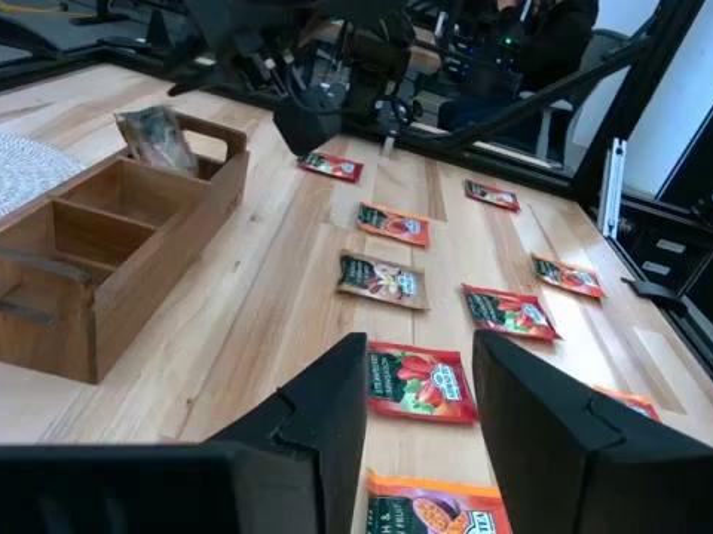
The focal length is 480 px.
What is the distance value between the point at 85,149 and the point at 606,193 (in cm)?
65.4

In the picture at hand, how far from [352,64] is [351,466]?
660 mm

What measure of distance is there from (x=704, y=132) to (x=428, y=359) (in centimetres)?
294.9

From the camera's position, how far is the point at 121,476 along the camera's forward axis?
0.04 m

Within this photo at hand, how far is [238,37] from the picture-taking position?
0.910ft

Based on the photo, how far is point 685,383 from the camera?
391 mm

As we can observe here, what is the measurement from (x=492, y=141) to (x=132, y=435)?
72.4 centimetres

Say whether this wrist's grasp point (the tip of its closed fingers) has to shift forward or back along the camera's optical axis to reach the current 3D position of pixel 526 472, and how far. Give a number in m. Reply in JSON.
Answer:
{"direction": "back", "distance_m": 0.033}

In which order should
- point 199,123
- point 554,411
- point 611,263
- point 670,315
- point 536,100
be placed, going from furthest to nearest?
point 536,100
point 611,263
point 670,315
point 199,123
point 554,411

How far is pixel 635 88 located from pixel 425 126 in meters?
0.31

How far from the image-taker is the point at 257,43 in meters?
0.28

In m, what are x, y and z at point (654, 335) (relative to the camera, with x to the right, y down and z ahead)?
(0.287, 0.066, 0.447)

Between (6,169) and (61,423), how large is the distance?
0.817ft

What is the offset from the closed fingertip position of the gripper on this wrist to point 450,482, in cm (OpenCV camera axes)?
(3.5, 9.5, 14.4)

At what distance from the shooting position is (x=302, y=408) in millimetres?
70

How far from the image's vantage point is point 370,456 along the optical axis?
0.25 metres

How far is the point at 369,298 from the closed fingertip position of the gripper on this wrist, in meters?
0.27

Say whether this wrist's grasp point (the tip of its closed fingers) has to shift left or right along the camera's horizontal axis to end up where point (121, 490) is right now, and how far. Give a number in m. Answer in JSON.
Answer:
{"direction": "left", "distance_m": 0.033}

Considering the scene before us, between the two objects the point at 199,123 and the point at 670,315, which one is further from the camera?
the point at 670,315

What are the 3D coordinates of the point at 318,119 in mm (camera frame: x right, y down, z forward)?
(-26, -102, 333)

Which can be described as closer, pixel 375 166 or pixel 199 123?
pixel 199 123

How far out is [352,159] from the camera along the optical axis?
631 mm

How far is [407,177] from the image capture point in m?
0.63

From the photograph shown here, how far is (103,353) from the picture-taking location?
0.808 ft

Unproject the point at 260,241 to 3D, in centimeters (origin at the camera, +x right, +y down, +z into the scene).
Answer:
(-7.9, -2.2, 40.5)

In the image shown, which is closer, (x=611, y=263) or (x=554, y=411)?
(x=554, y=411)

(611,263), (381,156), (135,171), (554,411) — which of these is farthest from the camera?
(381,156)
